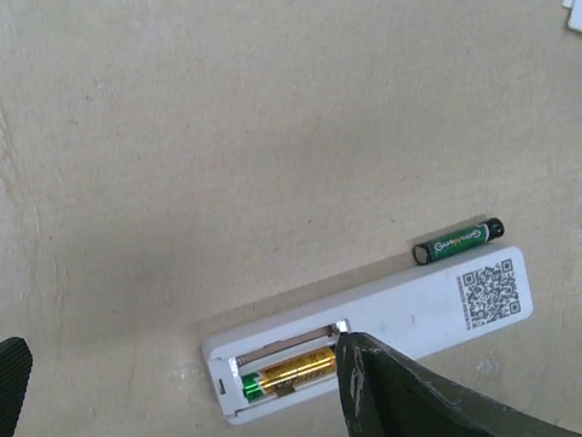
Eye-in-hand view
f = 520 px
Am I, at my fingertips, closer than 10 cm to the QR label at pixel <491, 297>? True or false?
False
Am I, at my fingertips, closer than 8 cm to the gold-and-green battery at pixel <487, 231>? True or false?
False
